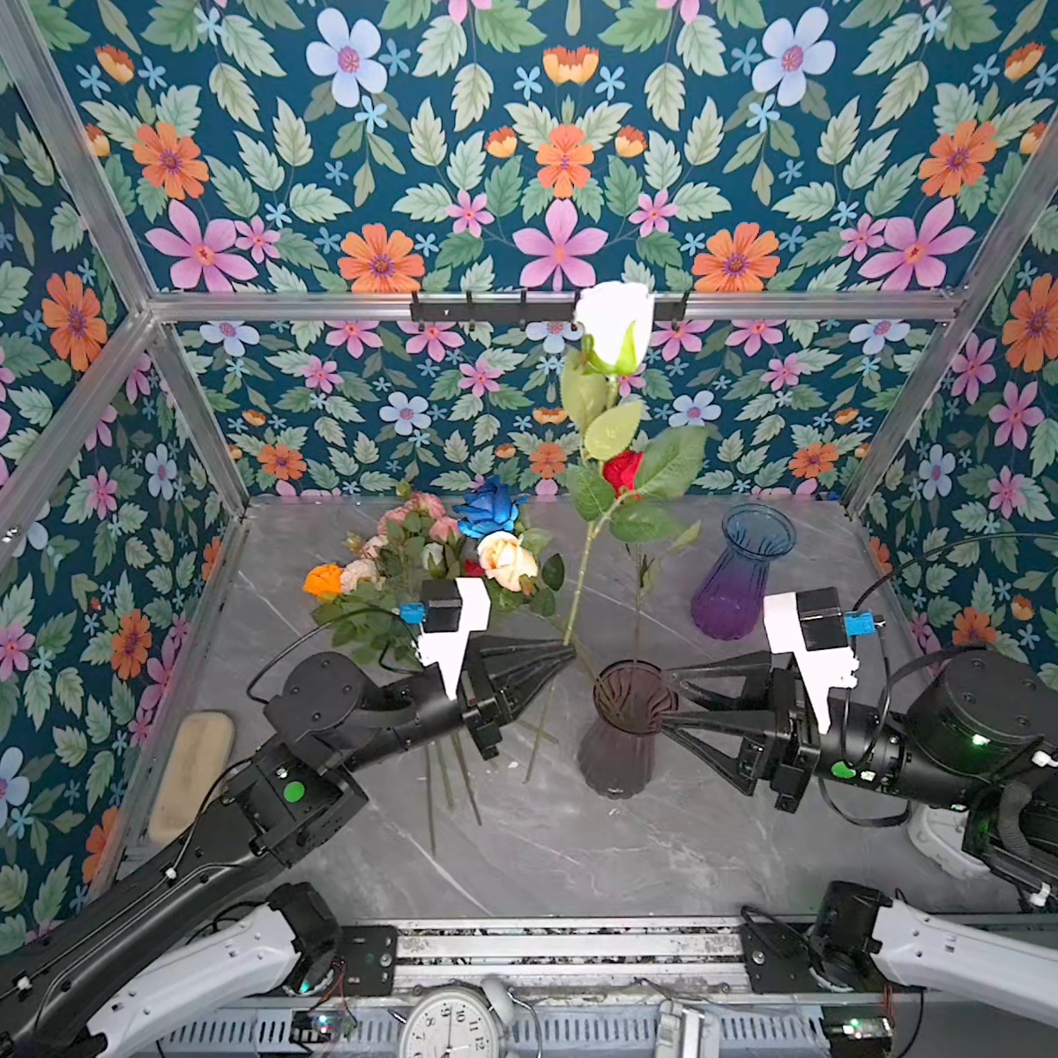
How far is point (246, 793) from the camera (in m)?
0.490
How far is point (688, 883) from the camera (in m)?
0.809
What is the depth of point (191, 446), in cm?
111.5
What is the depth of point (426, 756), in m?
0.907
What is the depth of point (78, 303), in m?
0.834
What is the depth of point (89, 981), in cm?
41.0
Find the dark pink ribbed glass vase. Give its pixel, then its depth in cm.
(634, 696), 77.8 cm
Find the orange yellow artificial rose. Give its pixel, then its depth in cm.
(324, 581), 105.0 cm
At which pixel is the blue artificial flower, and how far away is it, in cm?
(493, 509), 61.1 cm
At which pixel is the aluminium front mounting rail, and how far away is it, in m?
(547, 943), 0.781 m
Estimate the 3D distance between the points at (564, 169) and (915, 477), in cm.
76.1
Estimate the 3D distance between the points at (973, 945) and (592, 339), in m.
0.631
